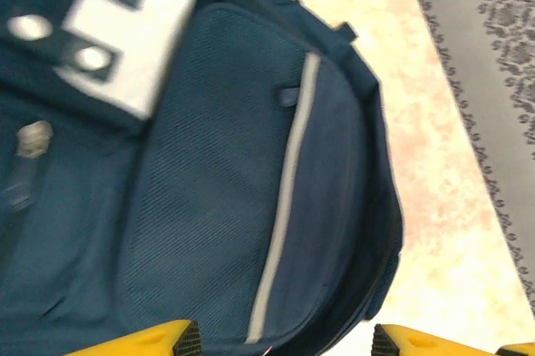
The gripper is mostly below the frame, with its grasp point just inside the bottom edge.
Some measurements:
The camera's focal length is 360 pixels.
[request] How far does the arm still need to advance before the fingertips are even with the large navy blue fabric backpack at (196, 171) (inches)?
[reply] Around 6 in forward.
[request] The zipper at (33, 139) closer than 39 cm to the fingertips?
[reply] yes
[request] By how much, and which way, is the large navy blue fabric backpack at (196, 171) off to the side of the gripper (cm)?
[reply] Maybe 6 cm left.
